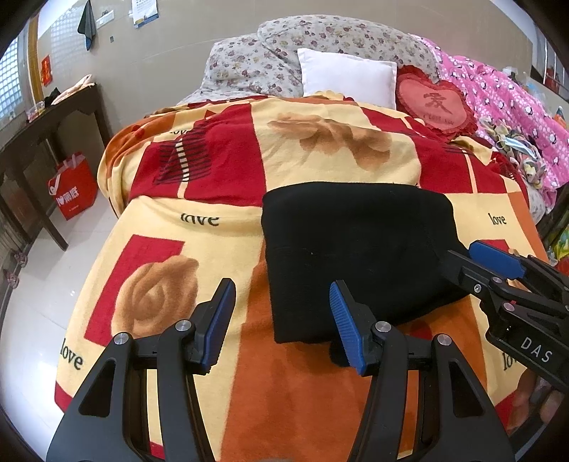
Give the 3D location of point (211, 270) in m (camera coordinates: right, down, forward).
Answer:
(-0.073, 0.040, 0.217)

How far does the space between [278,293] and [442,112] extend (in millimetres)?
956

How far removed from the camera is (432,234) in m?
0.183

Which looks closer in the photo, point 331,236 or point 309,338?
point 309,338

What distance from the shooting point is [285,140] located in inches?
11.85

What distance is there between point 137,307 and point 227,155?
9.50 inches

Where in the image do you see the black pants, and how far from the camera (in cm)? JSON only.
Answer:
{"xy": [356, 248], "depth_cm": 17.7}

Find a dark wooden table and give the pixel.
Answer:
[42,128]

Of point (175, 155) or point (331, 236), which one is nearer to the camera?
point (331, 236)

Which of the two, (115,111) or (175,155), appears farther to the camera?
(115,111)

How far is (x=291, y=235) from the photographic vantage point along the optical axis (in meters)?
0.179

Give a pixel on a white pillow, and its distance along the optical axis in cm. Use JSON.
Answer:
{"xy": [349, 76], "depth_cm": 62.3}

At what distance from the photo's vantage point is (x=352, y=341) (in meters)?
0.075

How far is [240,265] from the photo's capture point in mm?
222

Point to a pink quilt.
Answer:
(497, 96)

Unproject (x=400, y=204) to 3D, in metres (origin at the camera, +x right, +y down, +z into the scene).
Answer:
(0.118, -0.028, 0.194)

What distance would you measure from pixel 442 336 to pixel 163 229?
294mm

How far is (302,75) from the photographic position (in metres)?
0.669

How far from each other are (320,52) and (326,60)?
0.211 ft

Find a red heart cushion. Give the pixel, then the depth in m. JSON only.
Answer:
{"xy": [433, 103], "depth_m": 0.618}

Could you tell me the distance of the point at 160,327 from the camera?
6.76 inches

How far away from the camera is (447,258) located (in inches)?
4.68
